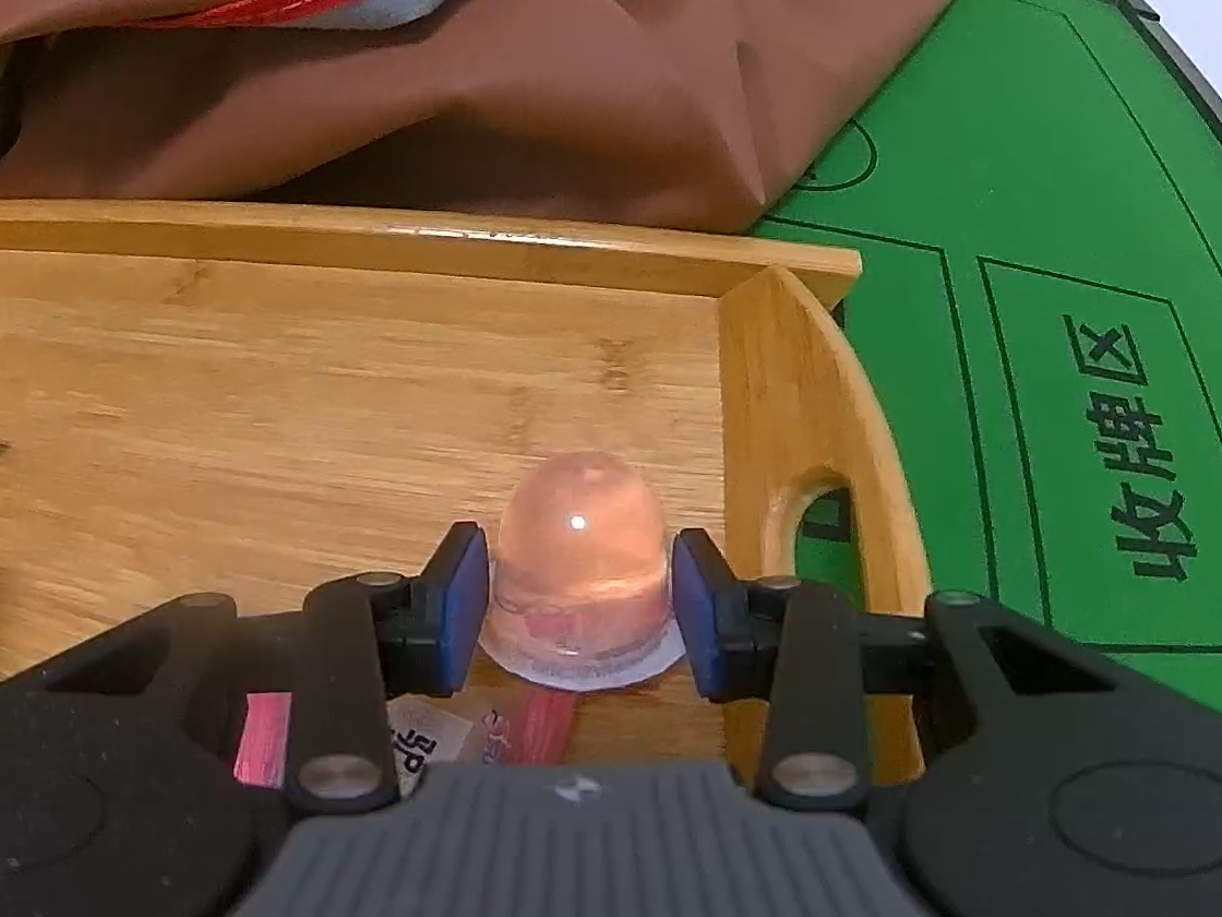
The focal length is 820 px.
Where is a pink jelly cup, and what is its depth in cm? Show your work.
Location: (580, 562)
Endpoints: (557, 457), (587, 691)
Span in the image = √((587 − 557)² + (691 − 457)²) = 236 px
Physical span ≈ 4.2 cm
Depth = focal length × physical span ÷ span in the image = 820 × 4.2 ÷ 236 = 14.6 cm
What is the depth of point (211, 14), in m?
0.200
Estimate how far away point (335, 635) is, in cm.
8.1
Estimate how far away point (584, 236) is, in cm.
23.8
